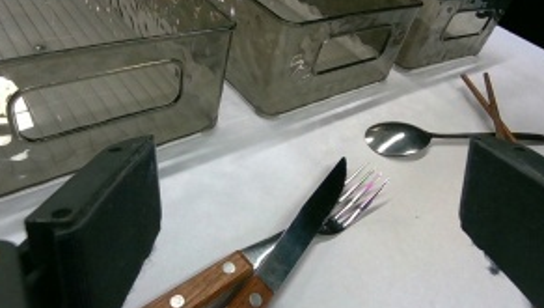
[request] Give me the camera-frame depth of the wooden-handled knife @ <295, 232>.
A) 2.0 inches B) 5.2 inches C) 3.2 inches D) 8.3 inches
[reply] D
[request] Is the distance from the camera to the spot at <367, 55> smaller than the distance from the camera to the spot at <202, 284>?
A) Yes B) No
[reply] B
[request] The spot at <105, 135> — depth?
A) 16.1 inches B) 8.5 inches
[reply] B
